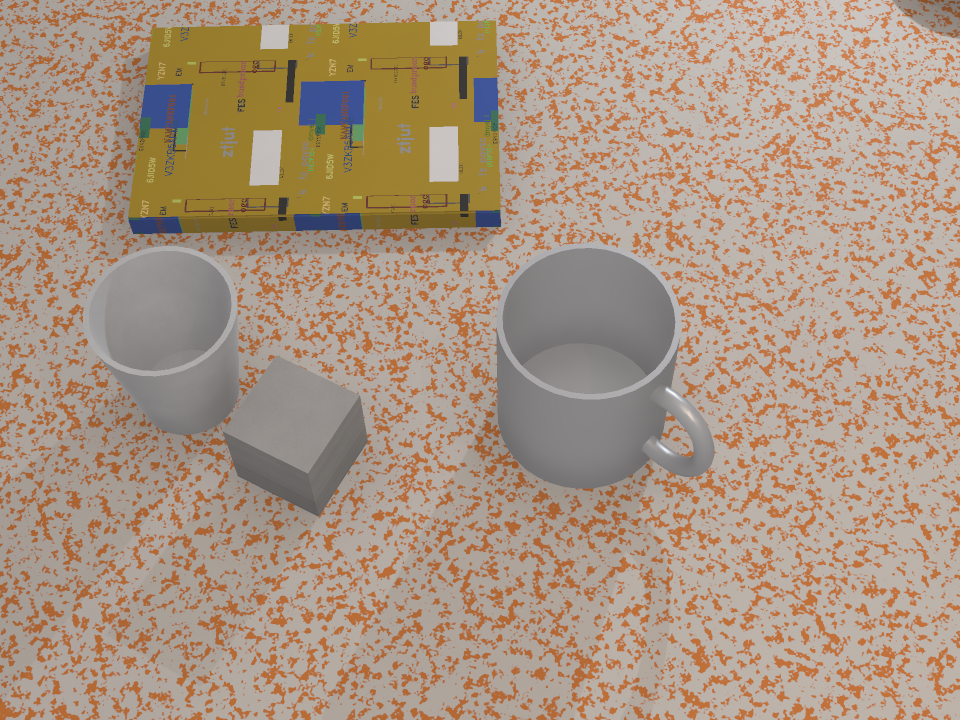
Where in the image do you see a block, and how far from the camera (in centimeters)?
[296, 435], 75.6 centimeters

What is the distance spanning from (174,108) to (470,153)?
0.178 m

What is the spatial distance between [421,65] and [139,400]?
0.279 m

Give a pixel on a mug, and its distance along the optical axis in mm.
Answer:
(592,347), 831 mm

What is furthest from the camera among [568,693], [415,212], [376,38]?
[376,38]

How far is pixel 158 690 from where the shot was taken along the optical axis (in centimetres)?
74.2

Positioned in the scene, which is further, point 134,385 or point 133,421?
point 133,421

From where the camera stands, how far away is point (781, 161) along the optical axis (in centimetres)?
89.8

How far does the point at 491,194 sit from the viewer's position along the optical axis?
87.1cm

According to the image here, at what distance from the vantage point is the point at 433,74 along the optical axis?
0.917 m

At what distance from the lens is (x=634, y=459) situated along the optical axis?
0.782 metres

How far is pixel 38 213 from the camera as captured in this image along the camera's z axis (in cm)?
88.8

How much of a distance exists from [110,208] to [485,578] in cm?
31.5

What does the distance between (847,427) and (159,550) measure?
1.182 ft

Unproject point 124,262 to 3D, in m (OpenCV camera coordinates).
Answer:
(-0.177, -0.049, 0.771)

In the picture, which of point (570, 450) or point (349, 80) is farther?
point (349, 80)

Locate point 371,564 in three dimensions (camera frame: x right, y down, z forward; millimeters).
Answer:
(-54, 102, 773)

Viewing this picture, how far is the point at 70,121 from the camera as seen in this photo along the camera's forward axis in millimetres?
922

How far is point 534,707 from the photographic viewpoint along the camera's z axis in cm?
73.4
